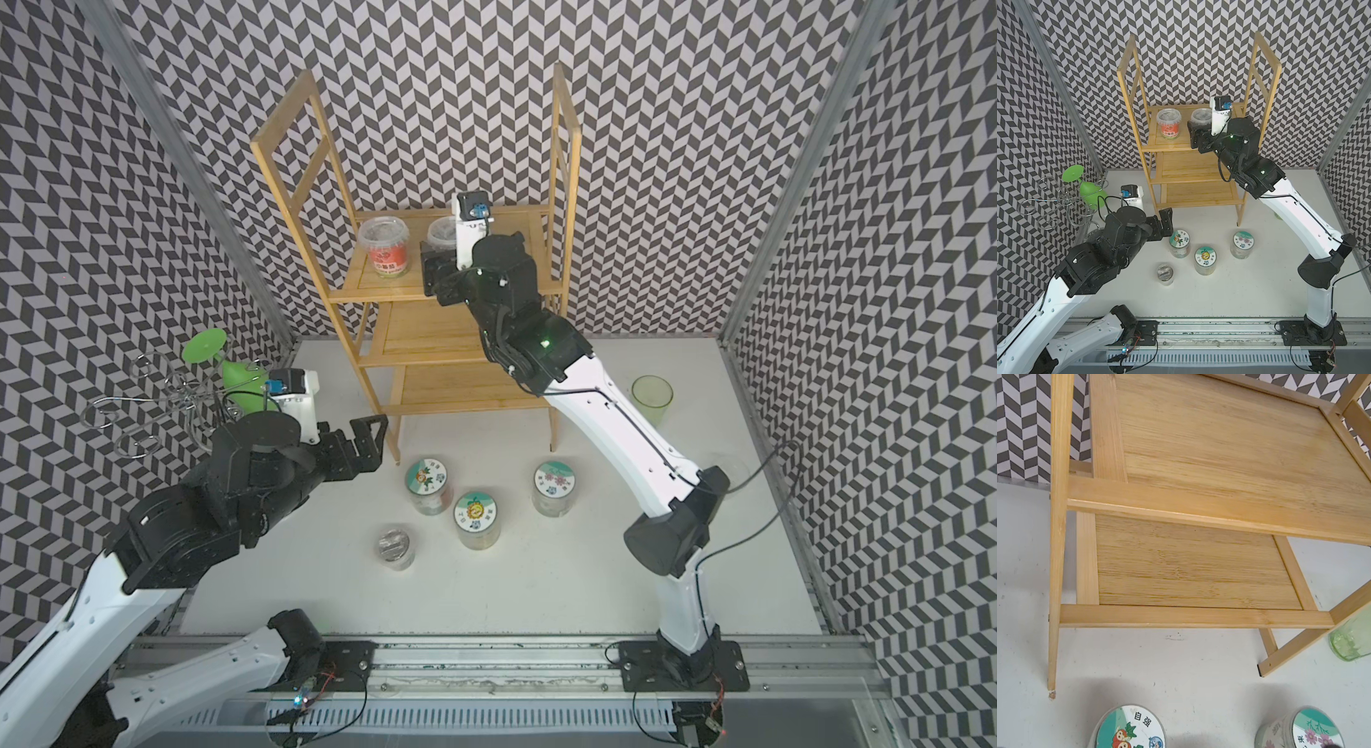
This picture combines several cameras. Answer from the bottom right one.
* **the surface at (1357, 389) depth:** 0.418 m
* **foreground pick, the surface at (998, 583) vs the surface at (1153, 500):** The surface at (1153, 500)
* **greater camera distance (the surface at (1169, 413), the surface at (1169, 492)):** The surface at (1169, 413)
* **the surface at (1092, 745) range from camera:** 0.314 m
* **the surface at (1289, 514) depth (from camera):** 0.258 m
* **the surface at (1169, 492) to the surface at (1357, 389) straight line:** 0.330 m
